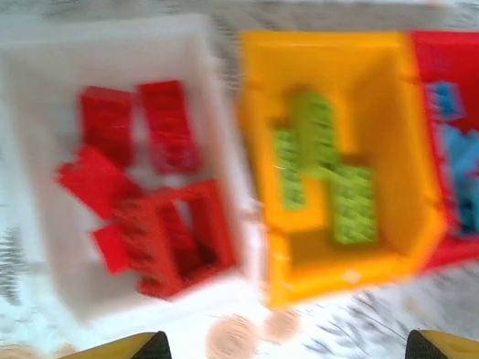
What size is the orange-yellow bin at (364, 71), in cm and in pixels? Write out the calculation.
True span ≈ 17.7 cm
Opposite edges: (322, 33), (360, 283)
Span in pixels = √((360 - 322)² + (283 - 33)²) = 253 px
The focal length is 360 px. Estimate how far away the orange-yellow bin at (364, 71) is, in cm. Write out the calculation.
Distance = focal length × true span / span in pixels = 360 × 17.7 / 253 = 25.2 cm
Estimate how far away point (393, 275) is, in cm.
27.6
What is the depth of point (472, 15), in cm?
36.9
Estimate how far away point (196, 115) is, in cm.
24.5
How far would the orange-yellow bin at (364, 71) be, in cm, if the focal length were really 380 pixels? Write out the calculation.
Distance = focal length × true span / span in pixels = 380 × 17.7 / 253 = 26.6 cm
